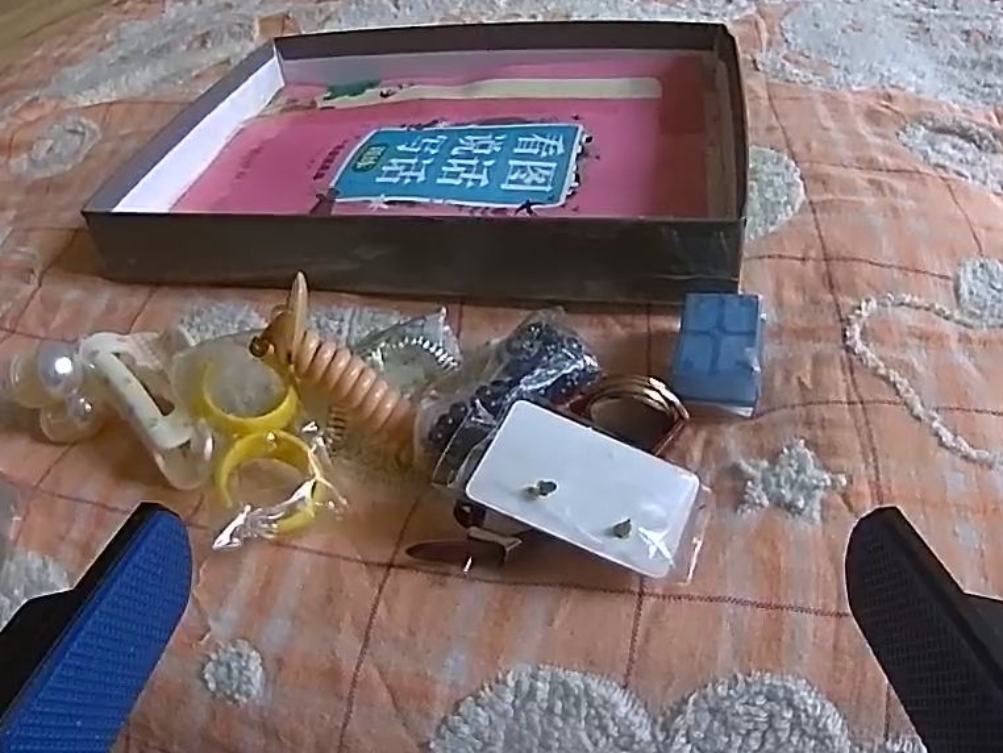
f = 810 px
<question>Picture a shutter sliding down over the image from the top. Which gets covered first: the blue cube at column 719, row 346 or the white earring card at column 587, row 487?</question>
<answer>the blue cube</answer>
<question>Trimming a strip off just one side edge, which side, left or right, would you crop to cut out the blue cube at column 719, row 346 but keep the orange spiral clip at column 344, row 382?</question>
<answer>right</answer>
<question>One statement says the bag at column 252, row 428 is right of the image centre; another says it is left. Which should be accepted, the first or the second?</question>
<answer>the second</answer>
